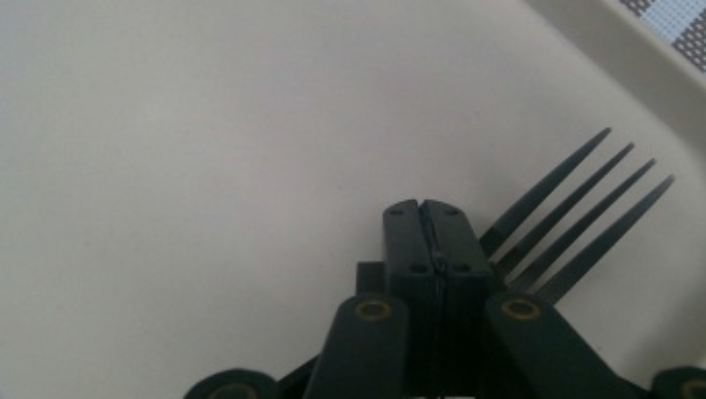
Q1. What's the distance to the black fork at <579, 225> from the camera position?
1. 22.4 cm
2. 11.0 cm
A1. 2

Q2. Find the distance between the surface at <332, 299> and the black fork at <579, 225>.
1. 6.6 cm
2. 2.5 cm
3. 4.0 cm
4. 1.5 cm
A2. 1

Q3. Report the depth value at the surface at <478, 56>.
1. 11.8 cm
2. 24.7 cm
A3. 1

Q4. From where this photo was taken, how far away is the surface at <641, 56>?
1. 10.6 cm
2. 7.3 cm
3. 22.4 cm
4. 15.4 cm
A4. 1

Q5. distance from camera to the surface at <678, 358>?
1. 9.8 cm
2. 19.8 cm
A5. 1

